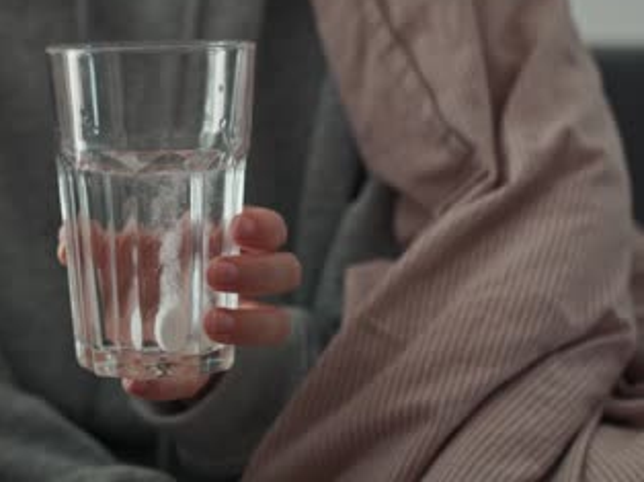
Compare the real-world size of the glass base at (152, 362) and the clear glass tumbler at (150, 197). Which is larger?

The clear glass tumbler

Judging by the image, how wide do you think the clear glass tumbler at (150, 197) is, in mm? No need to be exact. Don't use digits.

Seventy-seven millimetres

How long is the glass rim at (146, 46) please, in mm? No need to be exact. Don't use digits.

Eighty-four millimetres

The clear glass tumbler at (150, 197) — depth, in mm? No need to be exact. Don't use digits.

Seven hundred fifty-nine millimetres

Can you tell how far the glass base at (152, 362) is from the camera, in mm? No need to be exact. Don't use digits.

Seven hundred fifty-six millimetres

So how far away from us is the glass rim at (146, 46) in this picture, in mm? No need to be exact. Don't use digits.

Seven hundred twenty millimetres

